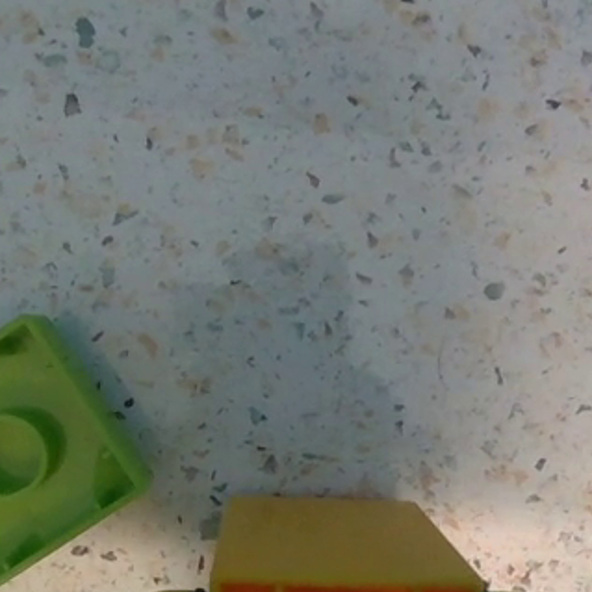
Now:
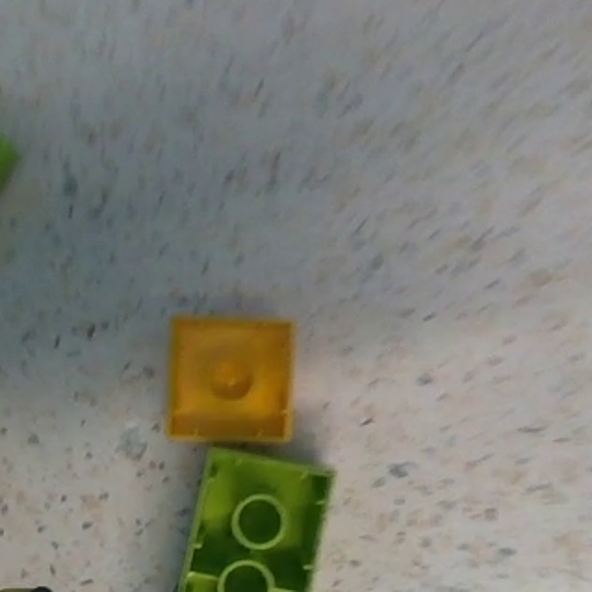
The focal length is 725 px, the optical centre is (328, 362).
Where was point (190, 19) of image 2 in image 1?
[479, 326]
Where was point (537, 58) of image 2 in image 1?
out of view
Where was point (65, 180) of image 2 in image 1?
[209, 517]
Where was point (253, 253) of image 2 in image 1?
out of view
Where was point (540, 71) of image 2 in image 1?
out of view
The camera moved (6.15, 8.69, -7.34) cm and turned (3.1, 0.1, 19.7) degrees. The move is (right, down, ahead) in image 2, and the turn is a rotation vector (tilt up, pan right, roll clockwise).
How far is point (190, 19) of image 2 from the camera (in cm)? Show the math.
In image 1: (479, 326)
Lens distortion: small
Corrected for the turn = (479, 326) rotated by (-3.1, -0.1, -19.7) degrees = (463, 316)
Shift in y = 316 − 19 = 297 px
Pixels from centre = 316 − 362 = -46 px
Depth = (focal length × move down − pixels from centre × move ahead) / shift = (725 × 8.69 − (-46) × (-7.34)) / 297 = (6300.25 − 337.64) / 297 = 5962.61 / 297 = 20.1 cm
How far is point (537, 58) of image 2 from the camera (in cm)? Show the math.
In image 1: out of view, so can't triangulate
Depth by eye ≈ 20.8 cm
